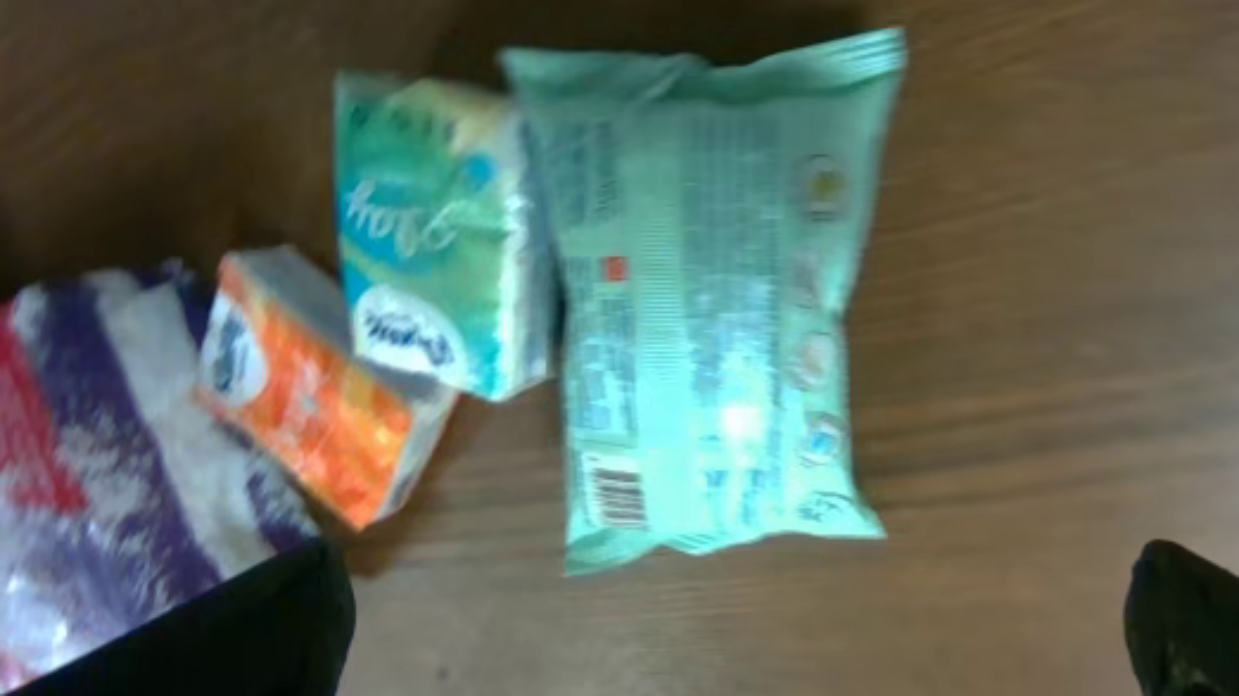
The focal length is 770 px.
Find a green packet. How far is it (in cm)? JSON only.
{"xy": [706, 162], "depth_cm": 15.3}
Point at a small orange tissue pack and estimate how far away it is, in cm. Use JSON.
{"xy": [342, 414], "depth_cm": 21.3}
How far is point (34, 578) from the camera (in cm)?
21.9
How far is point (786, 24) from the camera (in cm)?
17.3
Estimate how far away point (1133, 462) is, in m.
0.173
